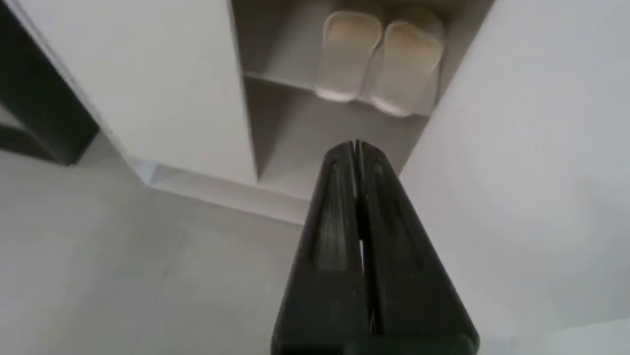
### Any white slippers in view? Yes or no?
Yes

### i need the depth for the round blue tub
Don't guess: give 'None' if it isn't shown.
None

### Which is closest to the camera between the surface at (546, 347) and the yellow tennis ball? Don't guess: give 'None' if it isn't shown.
None

